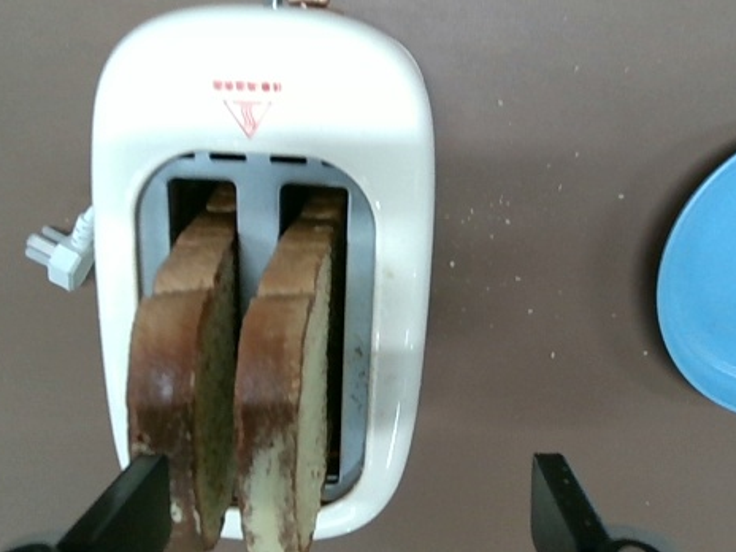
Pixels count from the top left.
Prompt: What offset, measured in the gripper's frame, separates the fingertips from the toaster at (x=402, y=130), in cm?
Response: 1.4 to the right / 9.4 up / 6.4 forward

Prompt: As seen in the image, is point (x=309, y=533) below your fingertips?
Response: yes

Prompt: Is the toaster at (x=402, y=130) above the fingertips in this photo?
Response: yes

